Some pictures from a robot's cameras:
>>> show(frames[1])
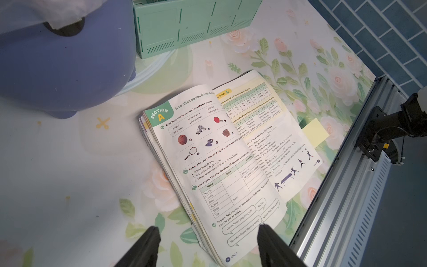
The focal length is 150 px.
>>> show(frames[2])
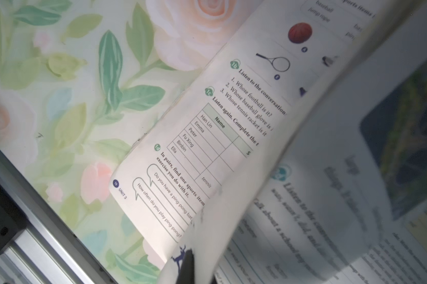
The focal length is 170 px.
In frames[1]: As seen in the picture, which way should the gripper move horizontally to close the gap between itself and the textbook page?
Right.
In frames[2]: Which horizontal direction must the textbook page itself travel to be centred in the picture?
Left.
